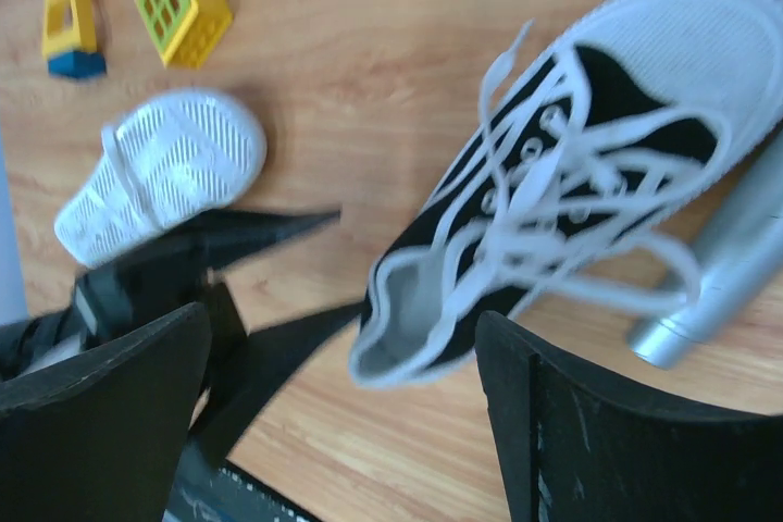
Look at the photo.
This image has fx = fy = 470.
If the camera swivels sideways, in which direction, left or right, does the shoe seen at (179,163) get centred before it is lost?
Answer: Left.
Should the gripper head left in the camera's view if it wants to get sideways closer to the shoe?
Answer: Yes.
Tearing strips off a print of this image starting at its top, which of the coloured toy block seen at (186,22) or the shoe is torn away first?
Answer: The coloured toy block.
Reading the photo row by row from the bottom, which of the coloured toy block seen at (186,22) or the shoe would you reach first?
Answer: The shoe.
